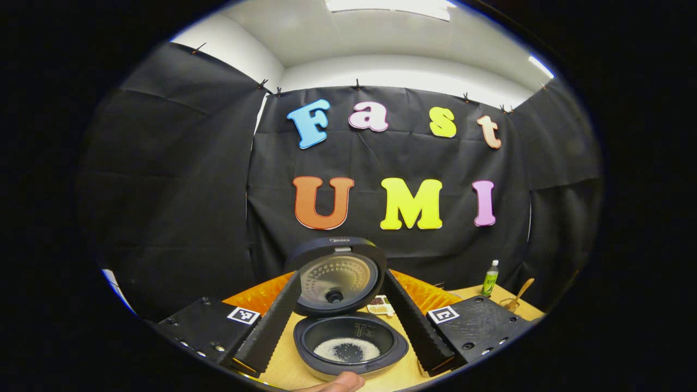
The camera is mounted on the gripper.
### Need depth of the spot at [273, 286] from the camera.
That's 11.2 cm.

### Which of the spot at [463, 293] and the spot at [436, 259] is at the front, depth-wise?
Looks like the spot at [463, 293].

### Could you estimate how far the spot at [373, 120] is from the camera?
92.3 cm.

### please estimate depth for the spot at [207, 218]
Looks like 62.0 cm.

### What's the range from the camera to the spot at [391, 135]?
That's 91.3 cm.

